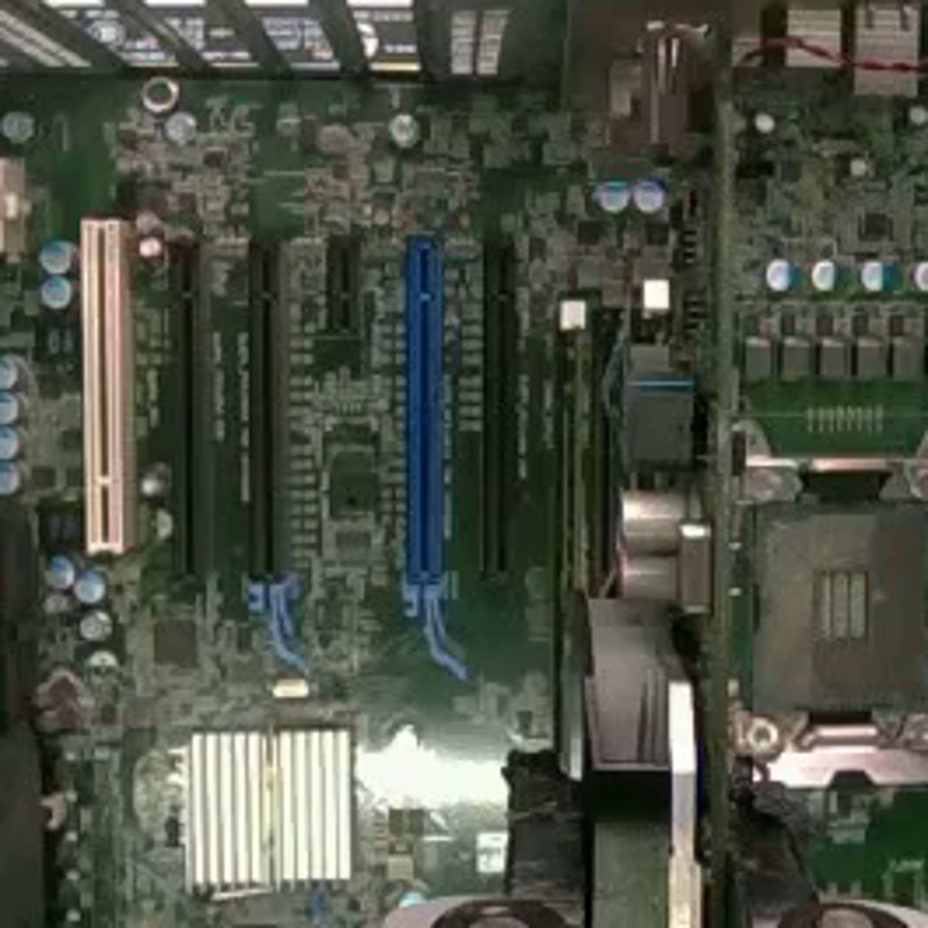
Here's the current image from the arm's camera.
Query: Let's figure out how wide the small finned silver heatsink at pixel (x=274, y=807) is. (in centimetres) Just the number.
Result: 4.5
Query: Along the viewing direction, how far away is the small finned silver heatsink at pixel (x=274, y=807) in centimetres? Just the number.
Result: 37.2
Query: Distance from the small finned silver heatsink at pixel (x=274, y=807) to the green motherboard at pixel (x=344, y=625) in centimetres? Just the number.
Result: 5.3
